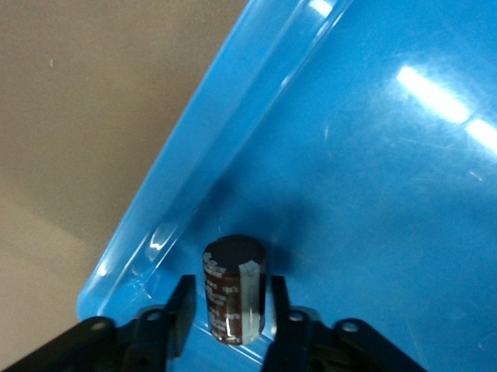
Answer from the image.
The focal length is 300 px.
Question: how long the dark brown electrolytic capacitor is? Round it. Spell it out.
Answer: Five centimetres

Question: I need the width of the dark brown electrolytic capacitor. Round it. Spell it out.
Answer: Three centimetres

